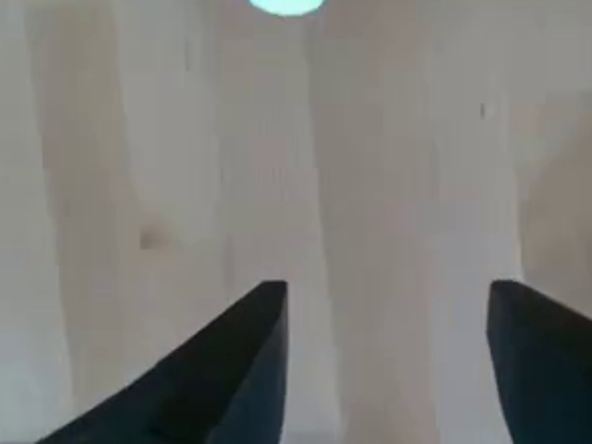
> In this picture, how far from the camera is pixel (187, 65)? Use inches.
12.4 inches
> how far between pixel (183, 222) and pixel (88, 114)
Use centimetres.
7.1 centimetres
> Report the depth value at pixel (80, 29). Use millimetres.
321 millimetres
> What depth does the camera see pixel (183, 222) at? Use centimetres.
32.5 centimetres
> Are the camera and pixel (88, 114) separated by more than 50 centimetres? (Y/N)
N
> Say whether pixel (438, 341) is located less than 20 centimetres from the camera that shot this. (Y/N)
N
